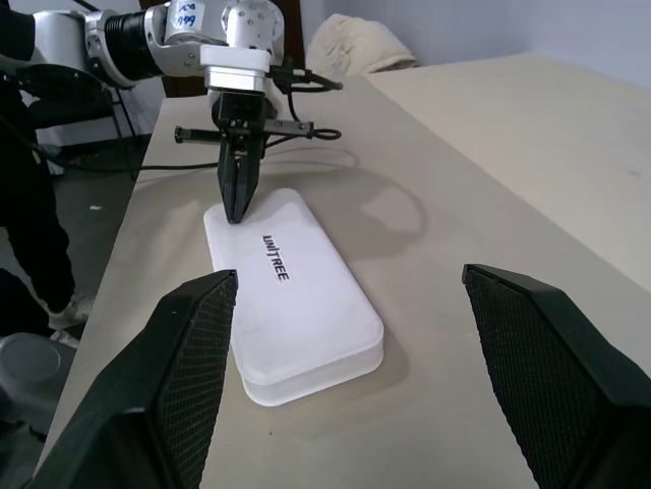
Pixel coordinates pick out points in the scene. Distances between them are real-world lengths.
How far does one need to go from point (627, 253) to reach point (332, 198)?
25.0 cm

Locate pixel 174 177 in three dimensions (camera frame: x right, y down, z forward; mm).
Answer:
(-166, -75, 460)

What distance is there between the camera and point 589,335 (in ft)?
0.21

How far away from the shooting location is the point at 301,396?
9.00 inches

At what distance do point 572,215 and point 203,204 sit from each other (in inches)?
13.64

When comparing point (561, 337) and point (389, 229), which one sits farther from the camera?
point (389, 229)

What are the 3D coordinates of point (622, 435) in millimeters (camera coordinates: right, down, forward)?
(43, 27, 56)

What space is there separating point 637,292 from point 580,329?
0.27 metres

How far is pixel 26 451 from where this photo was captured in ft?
1.32

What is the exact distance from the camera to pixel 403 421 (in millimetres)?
211

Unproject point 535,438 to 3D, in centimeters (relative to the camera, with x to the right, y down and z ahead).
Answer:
(3.8, 3.5, 7.0)

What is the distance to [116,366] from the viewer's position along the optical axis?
6.2cm

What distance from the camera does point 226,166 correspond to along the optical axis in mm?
331

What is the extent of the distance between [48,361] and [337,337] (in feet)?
1.18

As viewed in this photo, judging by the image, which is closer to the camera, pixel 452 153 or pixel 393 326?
pixel 393 326

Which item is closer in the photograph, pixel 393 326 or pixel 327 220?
pixel 393 326

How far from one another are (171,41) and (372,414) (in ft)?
1.06

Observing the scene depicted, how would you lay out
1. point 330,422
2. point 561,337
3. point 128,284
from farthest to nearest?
1. point 128,284
2. point 330,422
3. point 561,337

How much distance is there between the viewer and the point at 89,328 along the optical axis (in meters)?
0.28

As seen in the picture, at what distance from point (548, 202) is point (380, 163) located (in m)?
0.17

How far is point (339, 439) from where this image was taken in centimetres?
20.7

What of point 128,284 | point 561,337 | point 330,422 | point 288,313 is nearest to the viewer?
point 561,337

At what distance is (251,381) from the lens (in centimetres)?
21.9
